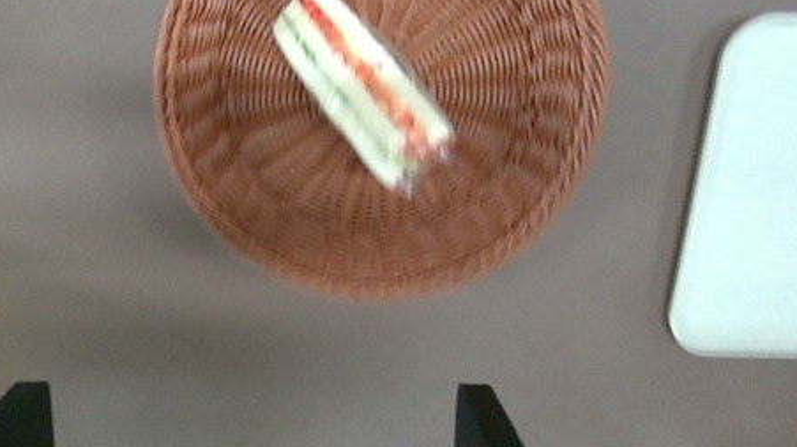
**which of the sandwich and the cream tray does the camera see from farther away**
The cream tray.

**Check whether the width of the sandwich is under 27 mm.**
No.

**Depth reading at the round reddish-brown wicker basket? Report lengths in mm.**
488 mm.

